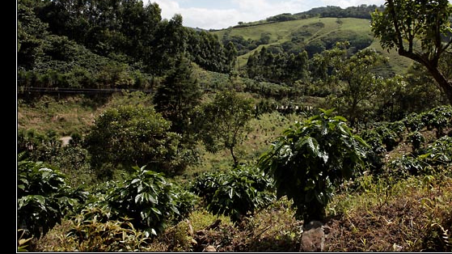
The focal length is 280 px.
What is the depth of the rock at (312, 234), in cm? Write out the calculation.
Endpoints: (312, 221), (312, 252)
Physical size ≈ 29.0 cm
Size in the image = 252 - 221 = 31 px
Distance = focal length · physical size / size in the image = 280 · 29.0 / 31 = 261.9 cm
